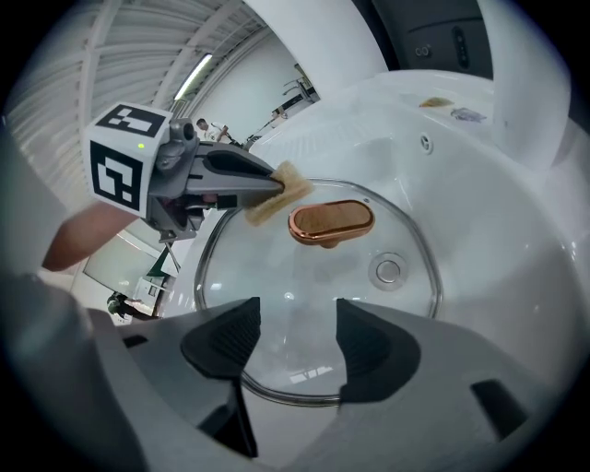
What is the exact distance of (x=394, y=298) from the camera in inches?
6.65

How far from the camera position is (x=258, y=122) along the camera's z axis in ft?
10.075

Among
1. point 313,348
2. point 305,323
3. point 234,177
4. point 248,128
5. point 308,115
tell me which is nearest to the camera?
point 234,177

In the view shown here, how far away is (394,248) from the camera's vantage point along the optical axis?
205mm

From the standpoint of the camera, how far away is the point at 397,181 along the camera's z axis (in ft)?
0.722

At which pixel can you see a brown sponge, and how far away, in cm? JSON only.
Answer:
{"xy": [291, 189], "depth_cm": 15.8}

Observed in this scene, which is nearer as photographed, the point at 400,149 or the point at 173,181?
the point at 173,181

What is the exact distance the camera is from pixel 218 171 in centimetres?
12.0

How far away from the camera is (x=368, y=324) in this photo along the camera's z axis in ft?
0.200

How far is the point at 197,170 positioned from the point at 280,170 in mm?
89

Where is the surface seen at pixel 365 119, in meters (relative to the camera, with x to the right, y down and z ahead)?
(0.153, -0.255, 0.250)

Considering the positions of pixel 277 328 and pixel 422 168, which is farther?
pixel 277 328

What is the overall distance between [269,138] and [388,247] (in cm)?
47.3

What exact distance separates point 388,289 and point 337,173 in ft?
0.739

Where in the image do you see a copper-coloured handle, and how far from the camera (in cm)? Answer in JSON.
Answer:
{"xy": [331, 221], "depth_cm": 11.1}

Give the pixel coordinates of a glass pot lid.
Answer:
(313, 303)

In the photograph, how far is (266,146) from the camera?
407 millimetres

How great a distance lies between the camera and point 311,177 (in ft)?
0.887

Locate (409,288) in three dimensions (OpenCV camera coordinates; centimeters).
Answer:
(16.4, 8.6, 16.4)

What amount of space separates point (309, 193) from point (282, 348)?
245 mm
